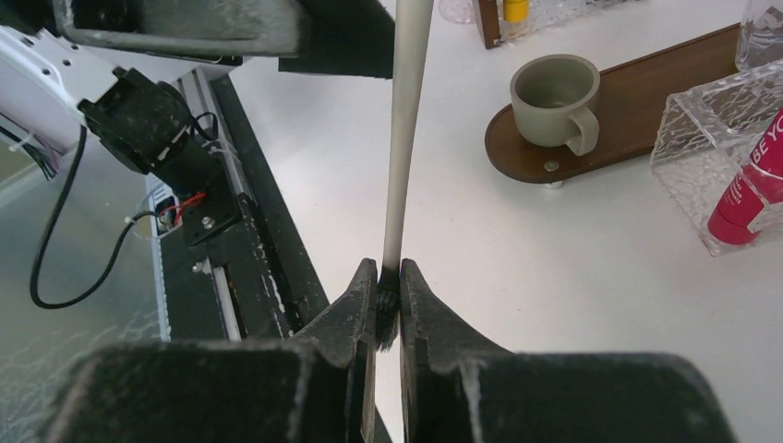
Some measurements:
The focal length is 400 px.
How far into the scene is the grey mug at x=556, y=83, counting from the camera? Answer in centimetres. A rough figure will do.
Approx. 34 cm
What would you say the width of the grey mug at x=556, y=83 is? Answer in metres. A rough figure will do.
Approx. 0.06 m
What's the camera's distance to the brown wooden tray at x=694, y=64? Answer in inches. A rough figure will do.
Approx. 14 in
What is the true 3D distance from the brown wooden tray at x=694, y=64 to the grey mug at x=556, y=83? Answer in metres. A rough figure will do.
Approx. 0.13 m
